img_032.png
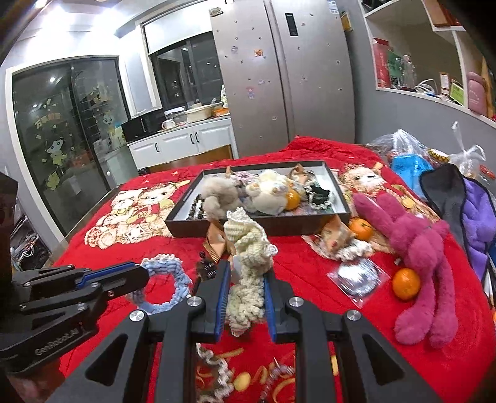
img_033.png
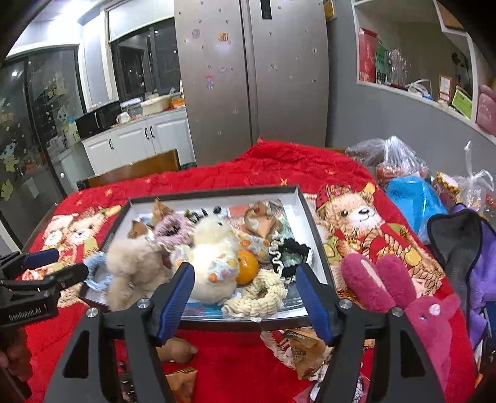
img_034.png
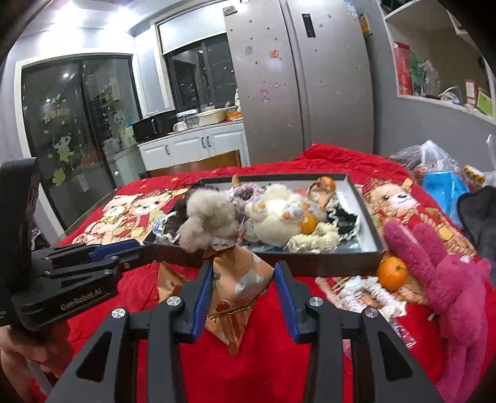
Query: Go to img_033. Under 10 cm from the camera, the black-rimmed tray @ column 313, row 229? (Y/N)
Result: N
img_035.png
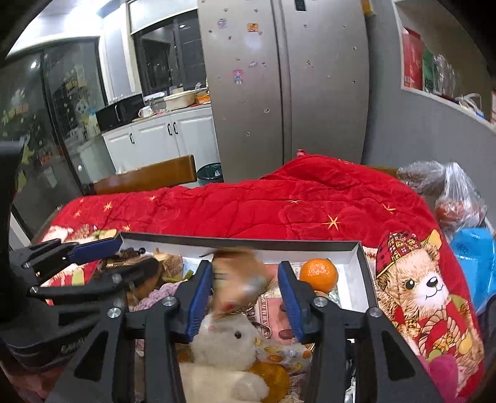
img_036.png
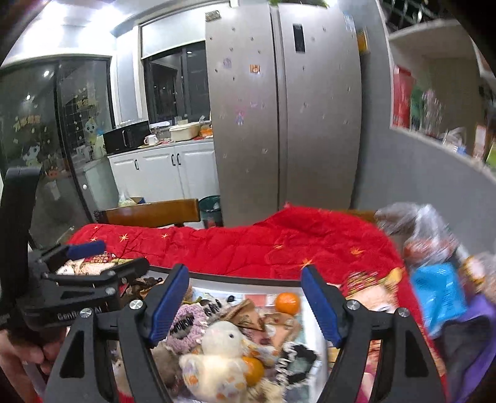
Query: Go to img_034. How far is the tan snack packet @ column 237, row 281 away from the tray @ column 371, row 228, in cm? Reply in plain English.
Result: Around 19.8 cm, point to point.
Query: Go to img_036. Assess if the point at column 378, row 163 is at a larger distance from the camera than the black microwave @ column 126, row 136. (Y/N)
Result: N
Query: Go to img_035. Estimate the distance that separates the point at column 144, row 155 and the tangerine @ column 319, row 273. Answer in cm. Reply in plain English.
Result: My estimate is 183.9 cm.
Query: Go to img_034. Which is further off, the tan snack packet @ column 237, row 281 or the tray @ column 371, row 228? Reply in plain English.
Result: The tray.
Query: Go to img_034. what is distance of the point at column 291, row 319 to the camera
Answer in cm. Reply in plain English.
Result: About 6.9 cm from the camera.
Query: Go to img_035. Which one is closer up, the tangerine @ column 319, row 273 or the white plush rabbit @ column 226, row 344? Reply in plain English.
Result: Closer: the white plush rabbit
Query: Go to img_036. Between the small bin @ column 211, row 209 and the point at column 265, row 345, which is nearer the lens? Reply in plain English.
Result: The point at column 265, row 345, it seems.
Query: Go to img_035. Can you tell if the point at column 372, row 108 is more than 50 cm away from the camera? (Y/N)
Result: Y
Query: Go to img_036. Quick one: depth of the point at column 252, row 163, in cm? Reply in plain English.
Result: I'd say 111.0 cm.
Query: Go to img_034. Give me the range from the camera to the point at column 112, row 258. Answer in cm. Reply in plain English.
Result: It's about 12.0 cm away.
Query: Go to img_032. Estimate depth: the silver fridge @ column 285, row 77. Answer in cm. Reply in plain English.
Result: Depth: 98.0 cm.
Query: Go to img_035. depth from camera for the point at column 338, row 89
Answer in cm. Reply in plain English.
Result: Maybe 74.6 cm.
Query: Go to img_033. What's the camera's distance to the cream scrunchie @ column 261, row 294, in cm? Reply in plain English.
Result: About 17.3 cm.
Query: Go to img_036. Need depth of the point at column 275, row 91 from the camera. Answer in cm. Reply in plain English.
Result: The depth is 86.4 cm.
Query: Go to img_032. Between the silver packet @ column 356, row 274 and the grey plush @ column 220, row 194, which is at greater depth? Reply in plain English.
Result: The grey plush sits farther back.
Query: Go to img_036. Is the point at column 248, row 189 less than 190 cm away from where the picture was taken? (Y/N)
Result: Y
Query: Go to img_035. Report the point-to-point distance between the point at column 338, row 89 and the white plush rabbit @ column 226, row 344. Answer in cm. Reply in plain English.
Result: Estimated: 109.9 cm.
